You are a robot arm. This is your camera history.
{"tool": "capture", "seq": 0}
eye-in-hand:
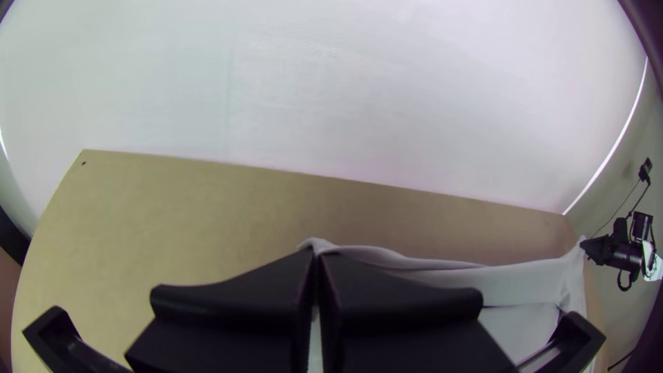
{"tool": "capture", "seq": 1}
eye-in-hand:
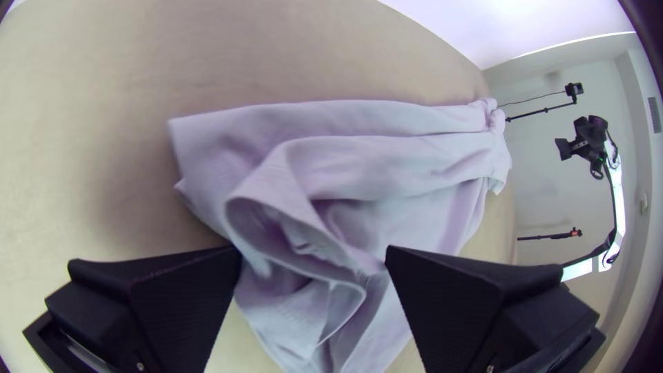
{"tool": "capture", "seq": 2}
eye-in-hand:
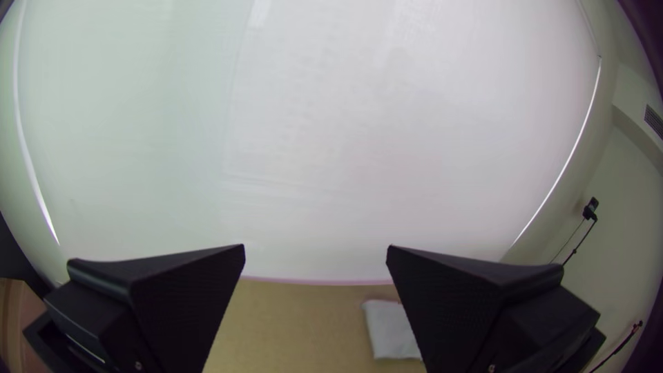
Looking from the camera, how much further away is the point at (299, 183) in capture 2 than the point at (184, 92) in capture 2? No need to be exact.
13 cm.
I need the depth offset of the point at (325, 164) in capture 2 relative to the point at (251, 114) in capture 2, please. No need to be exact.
8 cm.
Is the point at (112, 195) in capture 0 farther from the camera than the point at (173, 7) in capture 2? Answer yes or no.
No.
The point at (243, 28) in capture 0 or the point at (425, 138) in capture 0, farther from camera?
The point at (425, 138) in capture 0.
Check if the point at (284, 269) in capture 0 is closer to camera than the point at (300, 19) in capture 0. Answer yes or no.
Yes.
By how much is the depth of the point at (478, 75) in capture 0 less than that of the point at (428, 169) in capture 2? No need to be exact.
28 cm.
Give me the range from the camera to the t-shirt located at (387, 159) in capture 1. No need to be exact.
15 cm.
